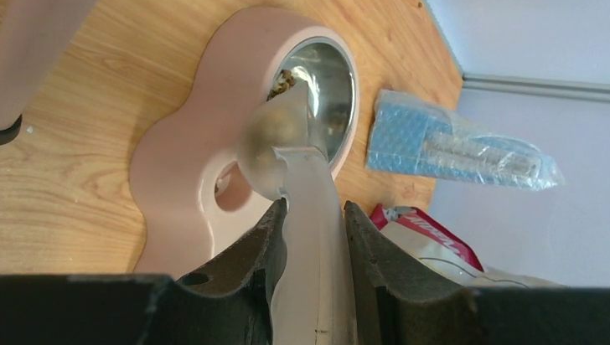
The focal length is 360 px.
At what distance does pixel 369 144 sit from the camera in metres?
0.478

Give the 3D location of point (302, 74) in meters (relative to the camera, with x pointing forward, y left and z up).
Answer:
(0.313, 0.002, 0.085)

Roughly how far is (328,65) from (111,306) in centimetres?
30.0

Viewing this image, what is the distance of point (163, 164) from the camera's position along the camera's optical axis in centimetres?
22.3

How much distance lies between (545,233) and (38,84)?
0.869 m

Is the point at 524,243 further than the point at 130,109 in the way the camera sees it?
Yes

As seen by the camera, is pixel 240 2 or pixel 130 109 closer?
pixel 130 109

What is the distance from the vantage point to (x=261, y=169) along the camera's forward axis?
7.42 inches

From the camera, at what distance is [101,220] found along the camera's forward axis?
0.740 feet

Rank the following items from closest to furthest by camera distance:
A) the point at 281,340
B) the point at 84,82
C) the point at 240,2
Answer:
the point at 281,340 < the point at 84,82 < the point at 240,2

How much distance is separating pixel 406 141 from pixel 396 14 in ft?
0.565

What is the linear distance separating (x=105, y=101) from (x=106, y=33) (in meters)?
0.038

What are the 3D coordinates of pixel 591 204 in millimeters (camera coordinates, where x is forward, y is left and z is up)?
(698, -577, -65)

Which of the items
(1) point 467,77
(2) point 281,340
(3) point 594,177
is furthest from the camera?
(1) point 467,77

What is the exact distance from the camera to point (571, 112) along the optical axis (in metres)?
0.737

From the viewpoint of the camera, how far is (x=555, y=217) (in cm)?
73.0

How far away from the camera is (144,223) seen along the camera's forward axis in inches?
9.81

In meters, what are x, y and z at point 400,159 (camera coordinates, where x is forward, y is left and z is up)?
(0.462, -0.124, 0.017)

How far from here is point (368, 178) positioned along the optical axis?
51.4 cm

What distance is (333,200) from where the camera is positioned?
144 mm

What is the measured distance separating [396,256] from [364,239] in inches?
0.57

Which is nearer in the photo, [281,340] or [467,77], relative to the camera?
[281,340]

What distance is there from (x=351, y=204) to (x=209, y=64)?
163 mm
